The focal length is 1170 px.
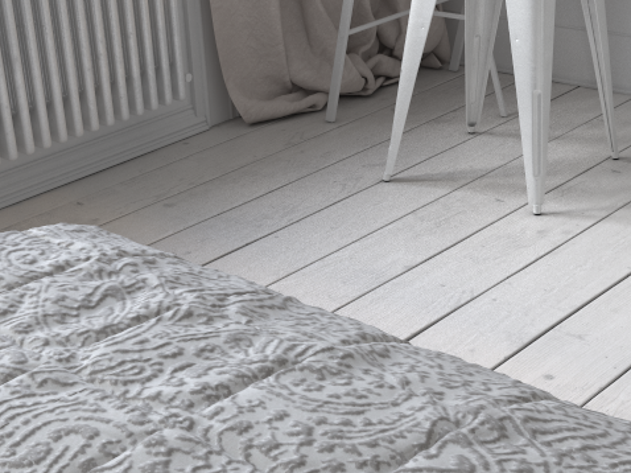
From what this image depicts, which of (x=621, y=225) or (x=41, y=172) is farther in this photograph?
(x=41, y=172)

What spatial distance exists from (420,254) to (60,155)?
3.27 feet

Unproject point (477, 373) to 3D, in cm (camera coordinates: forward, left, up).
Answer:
(88, -12, -10)

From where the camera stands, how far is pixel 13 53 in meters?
2.56

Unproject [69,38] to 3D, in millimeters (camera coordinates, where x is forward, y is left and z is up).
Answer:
(2666, 563, 450)

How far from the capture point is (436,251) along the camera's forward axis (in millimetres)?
2425

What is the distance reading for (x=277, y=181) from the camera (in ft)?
9.27

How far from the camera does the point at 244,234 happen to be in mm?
2544

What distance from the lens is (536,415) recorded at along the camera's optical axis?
0.78m

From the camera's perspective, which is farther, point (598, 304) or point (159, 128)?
point (159, 128)

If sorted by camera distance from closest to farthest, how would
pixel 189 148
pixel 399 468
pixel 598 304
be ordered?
pixel 399 468
pixel 598 304
pixel 189 148

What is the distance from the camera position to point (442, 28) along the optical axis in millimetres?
3502

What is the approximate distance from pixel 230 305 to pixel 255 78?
91.7 inches

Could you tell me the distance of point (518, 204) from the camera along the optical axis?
2636 millimetres

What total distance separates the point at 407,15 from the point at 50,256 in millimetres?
2481

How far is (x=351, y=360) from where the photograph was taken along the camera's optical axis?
0.85 m

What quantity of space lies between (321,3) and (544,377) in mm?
1503

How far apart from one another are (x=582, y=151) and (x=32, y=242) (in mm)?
2054

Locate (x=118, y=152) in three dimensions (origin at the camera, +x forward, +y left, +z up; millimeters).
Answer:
(2995, 507, 215)

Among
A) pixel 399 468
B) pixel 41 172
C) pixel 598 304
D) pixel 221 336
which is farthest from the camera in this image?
pixel 41 172

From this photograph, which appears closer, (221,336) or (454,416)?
(454,416)

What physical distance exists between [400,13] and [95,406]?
2573mm

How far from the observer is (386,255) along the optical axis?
7.94ft
